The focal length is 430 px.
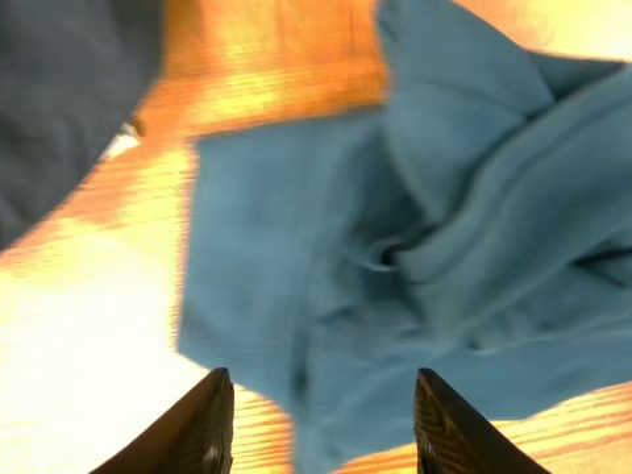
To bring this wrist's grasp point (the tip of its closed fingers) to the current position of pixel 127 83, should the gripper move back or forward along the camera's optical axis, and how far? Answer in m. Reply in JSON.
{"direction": "forward", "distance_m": 0.066}

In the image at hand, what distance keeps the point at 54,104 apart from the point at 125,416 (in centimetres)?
20.4

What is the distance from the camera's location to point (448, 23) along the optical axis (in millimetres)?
220

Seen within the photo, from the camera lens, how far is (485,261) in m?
0.264

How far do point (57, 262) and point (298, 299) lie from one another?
0.439 ft

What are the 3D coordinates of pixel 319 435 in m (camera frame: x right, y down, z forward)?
(0.002, 0.137, 0.293)

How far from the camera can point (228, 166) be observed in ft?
0.752

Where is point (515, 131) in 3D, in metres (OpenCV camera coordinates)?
(0.114, -0.061, 0.241)

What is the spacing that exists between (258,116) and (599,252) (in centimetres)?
23.8

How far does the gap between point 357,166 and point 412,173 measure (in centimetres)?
3.2

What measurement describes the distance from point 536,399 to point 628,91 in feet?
0.718

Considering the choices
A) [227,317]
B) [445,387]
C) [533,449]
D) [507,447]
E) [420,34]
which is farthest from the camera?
[533,449]

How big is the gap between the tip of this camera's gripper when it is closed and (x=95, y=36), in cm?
13.9

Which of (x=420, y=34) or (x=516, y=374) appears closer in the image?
(x=420, y=34)

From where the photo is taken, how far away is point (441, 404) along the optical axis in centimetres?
7.4

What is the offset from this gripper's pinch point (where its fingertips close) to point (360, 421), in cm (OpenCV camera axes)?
(2.9, 9.3, 19.7)

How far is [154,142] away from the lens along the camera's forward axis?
0.220m

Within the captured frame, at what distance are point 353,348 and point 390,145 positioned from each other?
127 mm

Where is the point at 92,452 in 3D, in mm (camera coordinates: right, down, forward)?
(-144, 139, 277)

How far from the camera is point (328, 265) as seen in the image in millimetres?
253

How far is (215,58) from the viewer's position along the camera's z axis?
21.1cm

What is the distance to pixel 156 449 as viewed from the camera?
0.061 metres

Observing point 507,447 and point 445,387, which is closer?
point 507,447

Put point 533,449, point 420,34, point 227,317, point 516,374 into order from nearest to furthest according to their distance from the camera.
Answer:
point 420,34 < point 227,317 < point 516,374 < point 533,449

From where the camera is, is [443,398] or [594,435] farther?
[594,435]

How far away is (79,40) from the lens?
14.5cm

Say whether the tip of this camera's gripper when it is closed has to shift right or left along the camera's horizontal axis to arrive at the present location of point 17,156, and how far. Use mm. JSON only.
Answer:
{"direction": "left", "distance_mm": 103}
